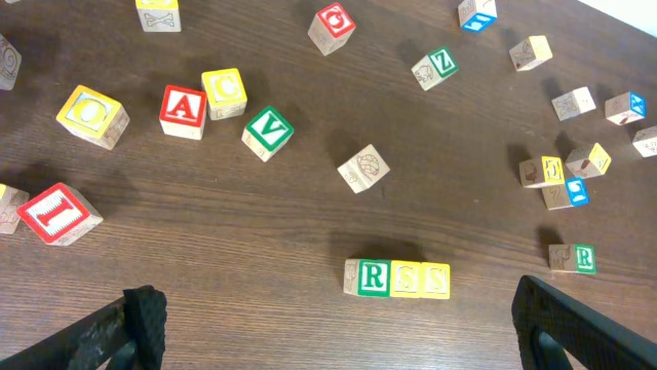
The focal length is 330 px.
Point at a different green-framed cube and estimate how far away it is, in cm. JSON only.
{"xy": [268, 130], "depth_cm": 27.4}
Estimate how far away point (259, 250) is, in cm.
28.3
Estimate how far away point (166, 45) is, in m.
0.29
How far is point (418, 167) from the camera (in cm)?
35.3
